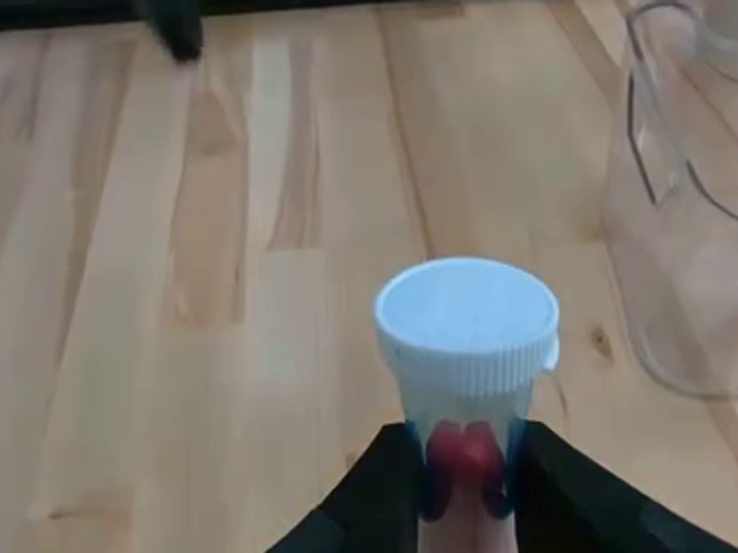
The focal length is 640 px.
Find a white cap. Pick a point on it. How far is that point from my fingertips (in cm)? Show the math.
Where the fingertips would meet: at (474, 457), depth ≈ 10.9 cm
White cap: at (464, 306), depth ≈ 8.9 cm
Ahead = object depth − fingertip depth = 8.9 − 10.9 = -2.0 cm
Right of the fingertips ≈ -0.3 cm
Down from the fingertips ≈ -2.4 cm
Total distance = √(ahead² + right² + down²) = √((-2.0)² + (-0.3)² + (-2.4)²) = 3.1 cm
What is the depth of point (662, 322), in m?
0.318
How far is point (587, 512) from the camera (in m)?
0.073
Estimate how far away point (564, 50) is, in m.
0.481
